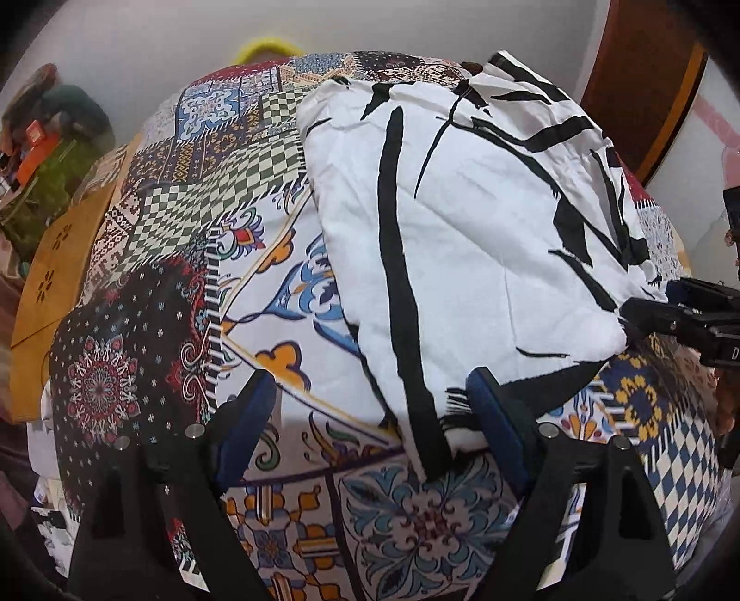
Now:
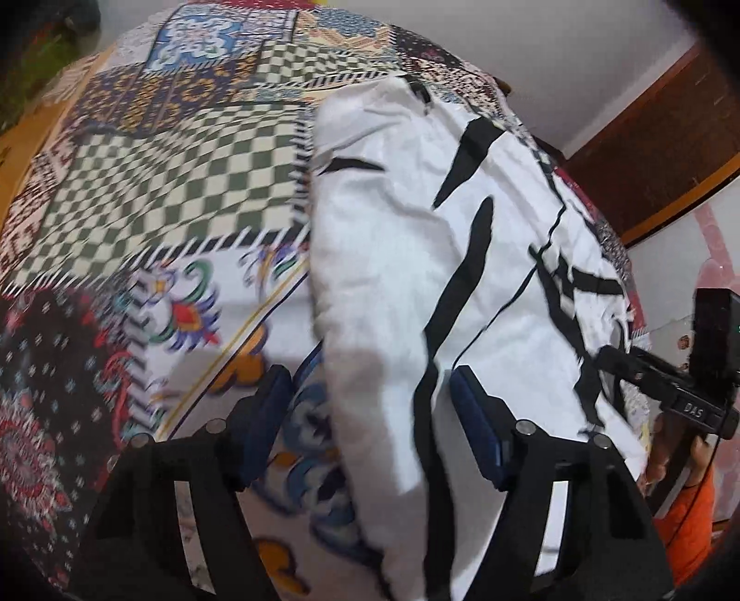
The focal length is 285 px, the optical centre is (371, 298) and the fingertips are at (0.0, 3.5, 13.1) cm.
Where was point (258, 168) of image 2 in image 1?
[277, 163]
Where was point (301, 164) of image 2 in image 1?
[302, 152]
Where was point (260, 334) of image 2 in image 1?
[289, 234]
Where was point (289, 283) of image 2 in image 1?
[301, 201]
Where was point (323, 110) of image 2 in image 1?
[298, 114]
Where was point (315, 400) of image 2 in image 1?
[321, 252]
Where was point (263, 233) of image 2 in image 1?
[284, 184]
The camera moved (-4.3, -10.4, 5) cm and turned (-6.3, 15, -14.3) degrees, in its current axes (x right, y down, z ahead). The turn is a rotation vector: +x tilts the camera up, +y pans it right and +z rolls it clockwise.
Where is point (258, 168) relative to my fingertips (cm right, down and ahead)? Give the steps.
Same point in image 1: (277, 163)
Lens distortion: too large to triangulate
Depth ≈ 15.1 cm
Right of the camera ≈ -6.9 cm
Down from the camera ≈ -7.9 cm
Offset = (right, down, depth) − fingertips = (-6.9, -7.9, 15.1) − (0.0, 3.5, 13.1) = (-6.9, -11.4, 2.0) cm
Is that point where the fingertips would close? no
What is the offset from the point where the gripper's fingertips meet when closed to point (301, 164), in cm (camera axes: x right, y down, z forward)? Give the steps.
Same point in image 1: (302, 152)
Lens distortion: too large to triangulate
Depth ≈ 15.4 cm
Right of the camera ≈ -4.2 cm
Down from the camera ≈ -8.1 cm
Offset = (right, down, depth) − fingertips = (-4.2, -8.1, 15.4) − (0.0, 3.5, 13.1) = (-4.2, -11.6, 2.3) cm
Is that point where the fingertips would close? no
